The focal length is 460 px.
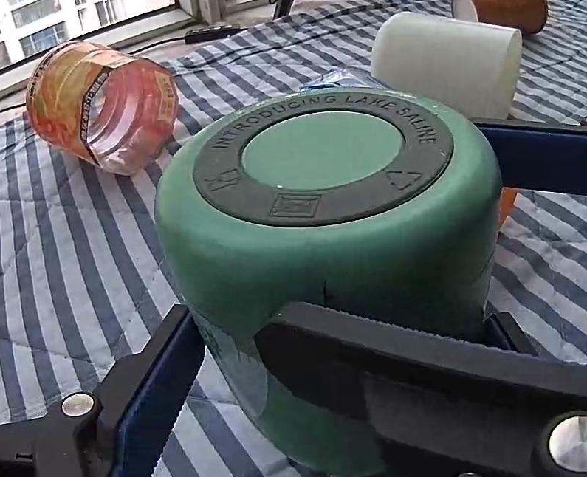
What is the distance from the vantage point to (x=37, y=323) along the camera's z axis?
22.1 centimetres

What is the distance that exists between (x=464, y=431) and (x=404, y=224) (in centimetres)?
3.7

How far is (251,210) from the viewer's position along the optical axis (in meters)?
0.083

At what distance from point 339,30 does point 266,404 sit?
0.439m

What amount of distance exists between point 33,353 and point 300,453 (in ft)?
0.532

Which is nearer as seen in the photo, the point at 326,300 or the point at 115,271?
the point at 326,300

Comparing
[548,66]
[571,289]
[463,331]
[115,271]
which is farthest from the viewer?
[548,66]

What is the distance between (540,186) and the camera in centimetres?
11.1

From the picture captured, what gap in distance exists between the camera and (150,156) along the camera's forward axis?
0.312 meters

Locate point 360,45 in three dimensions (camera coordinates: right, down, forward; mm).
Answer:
(65, -194, 424)

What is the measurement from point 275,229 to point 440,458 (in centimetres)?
4.5

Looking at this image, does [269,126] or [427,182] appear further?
[269,126]

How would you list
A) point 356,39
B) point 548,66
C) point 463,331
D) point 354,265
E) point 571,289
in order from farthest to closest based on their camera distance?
point 356,39, point 548,66, point 571,289, point 463,331, point 354,265

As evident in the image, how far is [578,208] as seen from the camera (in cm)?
22.9

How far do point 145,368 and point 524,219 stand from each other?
0.710 feet

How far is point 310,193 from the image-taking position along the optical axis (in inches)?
3.30

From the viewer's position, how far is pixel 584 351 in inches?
6.64

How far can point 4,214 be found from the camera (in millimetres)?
294

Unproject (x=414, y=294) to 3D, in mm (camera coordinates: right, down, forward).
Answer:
(22, 11, 81)

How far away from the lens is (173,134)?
0.335 m

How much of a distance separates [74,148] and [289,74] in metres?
0.201

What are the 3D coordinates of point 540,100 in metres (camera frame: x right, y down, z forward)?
(0.200, -0.110, 0.319)

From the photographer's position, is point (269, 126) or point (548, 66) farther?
point (548, 66)
